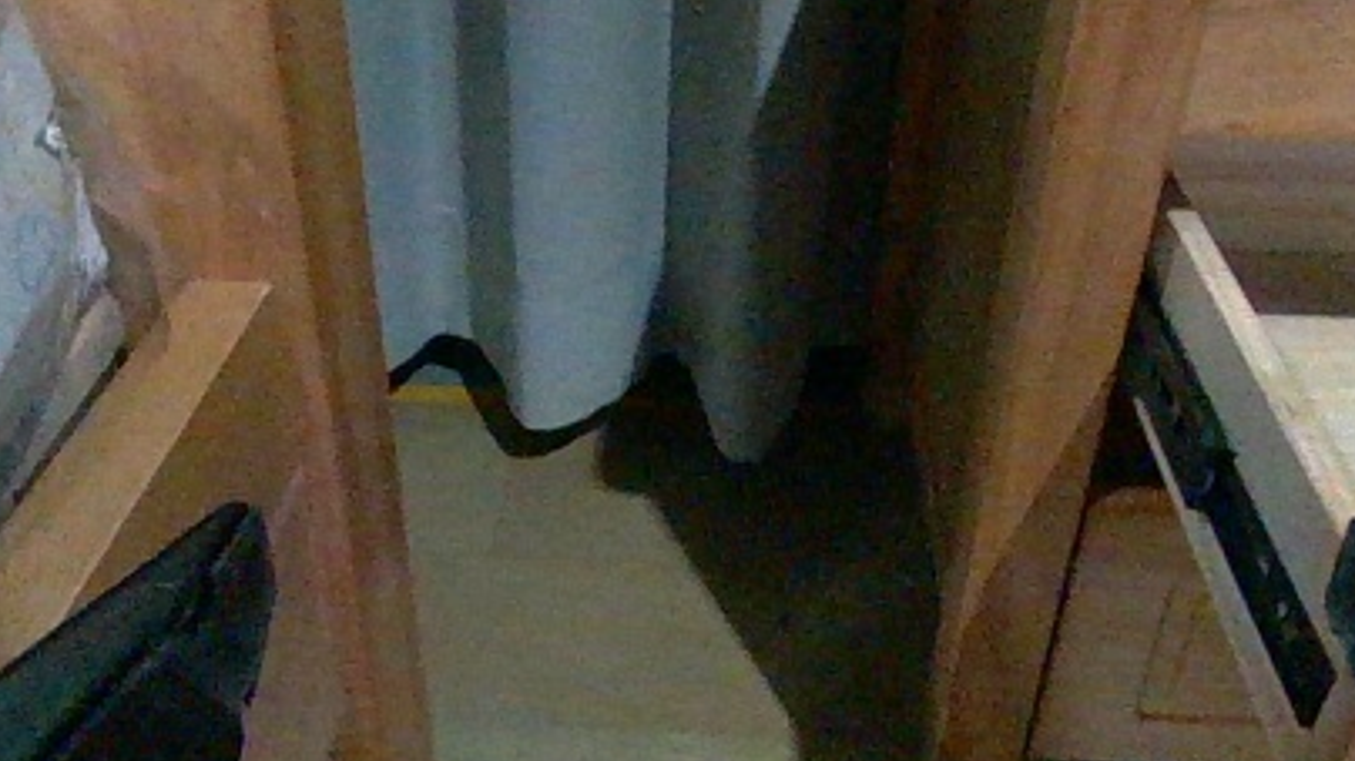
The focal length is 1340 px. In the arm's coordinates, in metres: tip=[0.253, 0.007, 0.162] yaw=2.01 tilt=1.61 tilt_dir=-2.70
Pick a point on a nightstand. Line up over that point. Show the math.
Nightstand: at (1081, 132)
Going straight down, the gripper lands: below the image
Error right in the image ≈ 0.117 m
Error up in the image ≈ 0.302 m
Image right, in the arm's axes = (cos(yaw), sin(yaw)) = (cos(2.01), sin(2.01)) = (-0.425, 0.905)
Image up, in the arm's axes = (-sin(yaw), cos(yaw)) = (-0.905, -0.425)
Move = error right · image right + error up · image up = 0.117 · (-0.425, 0.905) + 0.302 · (-0.905, -0.425) = (-0.323, -0.022) m
Target = tip + move = (0.253, 0.007) + (-0.323, -0.022) = (-0.070, -0.015) m
Length of the move = √((-0.323)² + (-0.022)²) = 0.324 m
Lined up before moving (within 0.02 m)? 0.324 ≥ 0.02, so no
